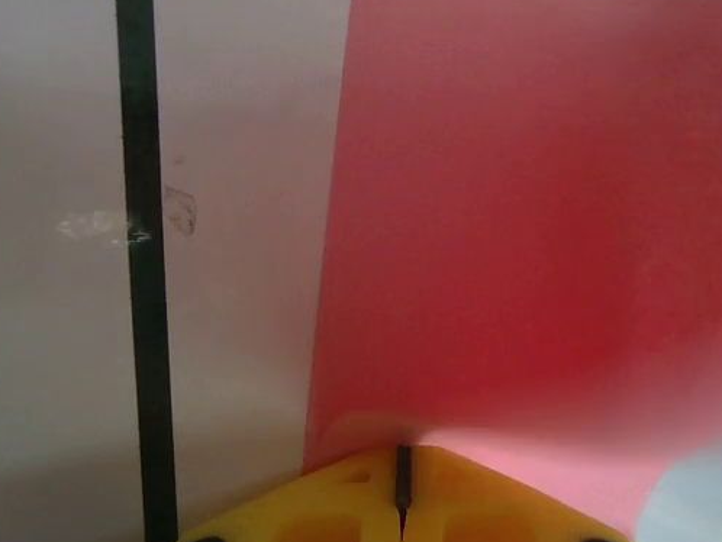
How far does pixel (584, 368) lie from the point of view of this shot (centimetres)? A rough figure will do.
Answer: Seen from the camera, pixel (584, 368) lies at a depth of 12 centimetres.
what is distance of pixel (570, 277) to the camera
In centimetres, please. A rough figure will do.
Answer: From the look of it, pixel (570, 277) is 11 centimetres from the camera.
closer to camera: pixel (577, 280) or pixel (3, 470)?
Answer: In the depth comparison of pixel (577, 280) and pixel (3, 470), the closer one is pixel (3, 470).
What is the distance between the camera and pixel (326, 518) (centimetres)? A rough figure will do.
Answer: Pixel (326, 518) lies at roughly 7 centimetres from the camera.
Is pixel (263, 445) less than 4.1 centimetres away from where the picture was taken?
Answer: No
